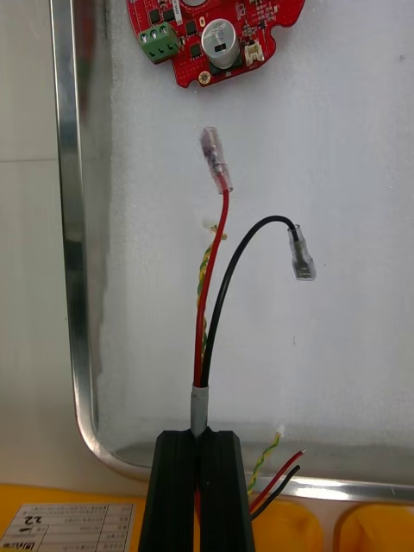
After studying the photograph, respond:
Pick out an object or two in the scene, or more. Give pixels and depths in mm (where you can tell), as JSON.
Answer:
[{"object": "metal tray", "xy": [69, 258], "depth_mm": 174}, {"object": "cable", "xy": [203, 329]}, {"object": "round red circuit board", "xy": [216, 39], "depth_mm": 152}]

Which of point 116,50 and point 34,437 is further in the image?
point 34,437

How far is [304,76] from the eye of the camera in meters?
0.172

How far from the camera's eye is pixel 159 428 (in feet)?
0.655

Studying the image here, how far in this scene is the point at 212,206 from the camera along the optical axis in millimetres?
186

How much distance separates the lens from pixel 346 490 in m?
0.176

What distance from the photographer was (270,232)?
0.185 m

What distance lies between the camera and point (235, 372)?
0.638 feet

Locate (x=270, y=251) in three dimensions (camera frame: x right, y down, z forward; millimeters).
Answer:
(39, -13, 186)

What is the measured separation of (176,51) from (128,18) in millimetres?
34

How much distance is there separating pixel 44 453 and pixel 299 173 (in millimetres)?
239

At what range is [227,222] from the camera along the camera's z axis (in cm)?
18.7

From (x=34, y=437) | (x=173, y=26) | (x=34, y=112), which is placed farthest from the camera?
(x=34, y=437)

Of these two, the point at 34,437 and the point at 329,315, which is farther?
the point at 34,437

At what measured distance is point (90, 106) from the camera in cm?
17.5

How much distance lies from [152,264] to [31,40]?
0.144 meters

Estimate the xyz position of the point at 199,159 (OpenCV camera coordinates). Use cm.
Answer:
(0.0, -6.3, 18.4)

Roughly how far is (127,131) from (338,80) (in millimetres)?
113
